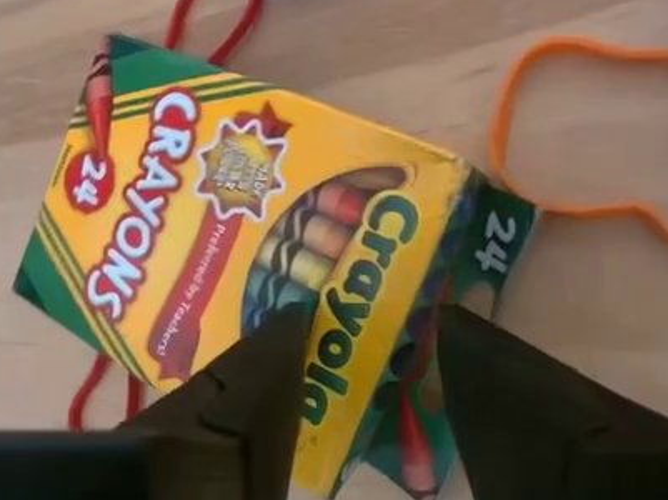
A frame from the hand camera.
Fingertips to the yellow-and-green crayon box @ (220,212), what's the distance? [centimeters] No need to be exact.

Around 4 centimeters.

